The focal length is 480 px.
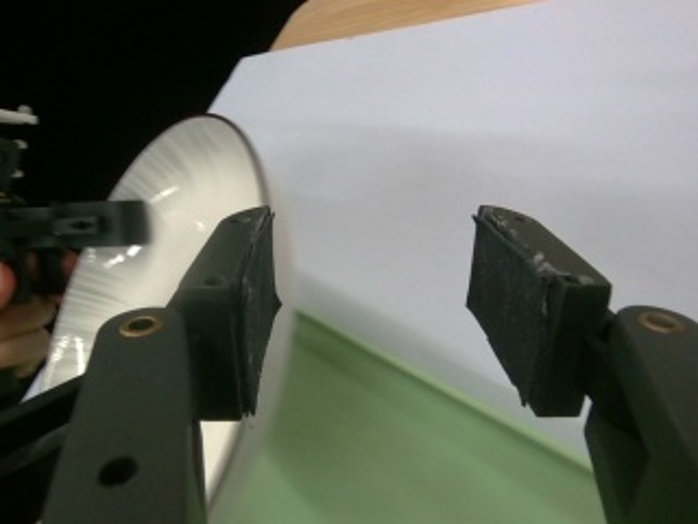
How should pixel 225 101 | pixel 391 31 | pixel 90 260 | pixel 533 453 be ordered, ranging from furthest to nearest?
pixel 225 101 → pixel 391 31 → pixel 90 260 → pixel 533 453

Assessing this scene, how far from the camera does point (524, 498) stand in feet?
0.54

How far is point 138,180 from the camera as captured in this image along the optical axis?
0.25 meters

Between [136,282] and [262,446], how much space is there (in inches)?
4.35

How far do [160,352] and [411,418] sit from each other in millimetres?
158

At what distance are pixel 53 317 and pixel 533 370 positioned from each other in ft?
0.96

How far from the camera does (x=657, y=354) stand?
0.07m

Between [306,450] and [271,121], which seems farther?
[271,121]

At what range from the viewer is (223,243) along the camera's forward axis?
9.2cm

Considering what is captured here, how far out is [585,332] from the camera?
79 millimetres

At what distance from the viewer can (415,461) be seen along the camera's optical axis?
7.72 inches

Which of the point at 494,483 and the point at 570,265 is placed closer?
the point at 570,265

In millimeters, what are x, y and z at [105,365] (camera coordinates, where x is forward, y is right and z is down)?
(64, -33, 14)

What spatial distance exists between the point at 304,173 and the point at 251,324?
0.946 ft

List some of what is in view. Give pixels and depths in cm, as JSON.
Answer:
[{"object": "plate", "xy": [162, 219], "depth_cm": 24.3}]

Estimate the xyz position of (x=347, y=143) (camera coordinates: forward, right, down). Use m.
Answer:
(0.344, -0.001, -0.086)

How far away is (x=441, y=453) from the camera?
0.19m

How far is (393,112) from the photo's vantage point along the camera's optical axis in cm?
32.5
